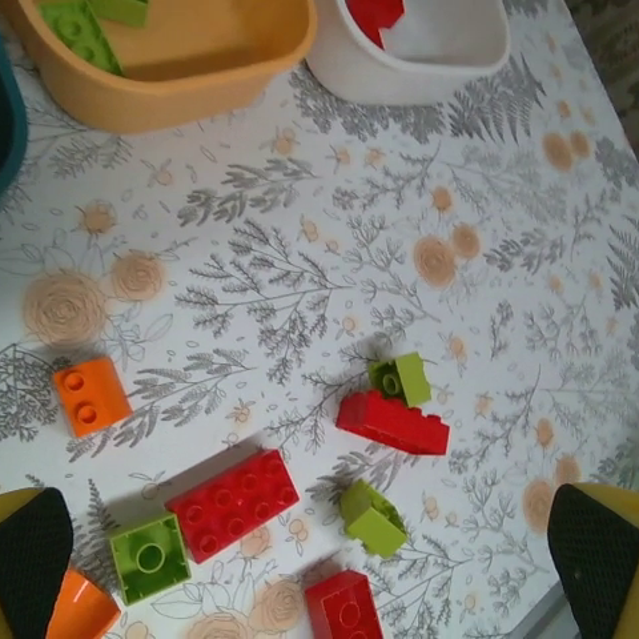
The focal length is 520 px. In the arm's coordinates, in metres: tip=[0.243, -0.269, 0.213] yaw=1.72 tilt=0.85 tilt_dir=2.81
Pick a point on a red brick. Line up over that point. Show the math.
Red brick: at (234, 501)
Where the gripper would land: (126, 484)
Gap right in the image ≈ 0.052 m
Gap up in the image ≈ -0.010 m
Image right, in the arm's axes = (cos(yaw), sin(yaw)) = (cos(1.72), sin(1.72)) = (-0.149, 0.989)
Image up, in the arm's axes = (-sin(yaw), cos(yaw)) = (-0.989, -0.149)
Move = gap right × image right + gap up × image up = 0.052 × (-0.149, 0.989) + (-0.010) × (-0.989, -0.149) = (0.002, 0.053) m
Goal = tip + move = (0.243, -0.269) + (0.002, 0.053) = (0.245, -0.216) m
Length of the move = √(0.002² + 0.053²) = 0.053 m
Lined up before moving (within 0.02 m)? 0.053 ≥ 0.02, so no
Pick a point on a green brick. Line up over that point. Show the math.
Green brick: at (149, 554)
Where the gripper would land: (126, 484)
Gap right in the image ≈ 0.010 m
Gap up in the image ≈ -0.032 m
Image right, in the arm's axes = (cos(yaw), sin(yaw)) = (cos(1.72), sin(1.72)) = (-0.149, 0.989)
Image up, in the arm's axes = (-sin(yaw), cos(yaw)) = (-0.989, -0.149)
Move = gap right × image right + gap up × image up = 0.010 × (-0.149, 0.989) + (-0.032) × (-0.989, -0.149) = (0.030, 0.015) m
Goal = tip + move = (0.243, -0.269) + (0.030, 0.015) = (0.273, -0.254) m
Length of the move = √(0.030² + 0.015²) = 0.034 m
Lined up before moving (within 0.02 m)? 0.034 ≥ 0.02, so no
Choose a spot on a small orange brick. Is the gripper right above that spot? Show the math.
Small orange brick: at (91, 394)
Where the gripper would land: (126, 484)
Gap right in the image ≈ -0.023 m
Gap up in the image ≈ 0.041 m
Image right, in the arm's axes = (cos(yaw), sin(yaw)) = (cos(1.72), sin(1.72)) = (-0.149, 0.989)
Image up, in the arm's axes = (-sin(yaw), cos(yaw)) = (-0.989, -0.149)
Move = gap right × image right + gap up × image up = -0.023 × (-0.149, 0.989) + 0.041 × (-0.989, -0.149) = (-0.037, -0.029) m
Goal = tip + move = (0.243, -0.269) + (-0.037, -0.029) = (0.206, -0.298) m
Length of the move = √((-0.037)² + (-0.029)²) = 0.047 m
Lined up (within 0.02 m)? 0.047 ≥ 0.02, so no
